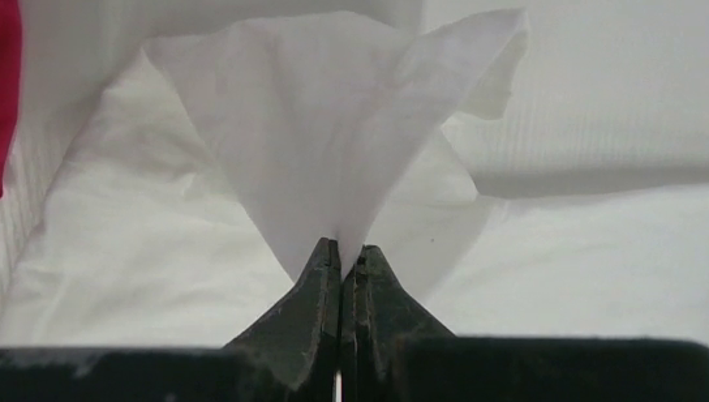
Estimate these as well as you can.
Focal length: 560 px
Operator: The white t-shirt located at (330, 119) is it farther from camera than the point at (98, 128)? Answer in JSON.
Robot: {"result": false}
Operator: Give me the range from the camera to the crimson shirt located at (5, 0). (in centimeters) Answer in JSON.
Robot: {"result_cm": 19.6}
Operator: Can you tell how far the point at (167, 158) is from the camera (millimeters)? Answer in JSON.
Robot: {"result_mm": 236}
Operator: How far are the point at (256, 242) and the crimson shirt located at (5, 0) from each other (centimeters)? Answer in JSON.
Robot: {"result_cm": 13.4}
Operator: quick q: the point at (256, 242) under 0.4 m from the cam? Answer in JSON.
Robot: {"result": true}
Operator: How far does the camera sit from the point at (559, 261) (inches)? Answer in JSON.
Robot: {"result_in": 12.4}
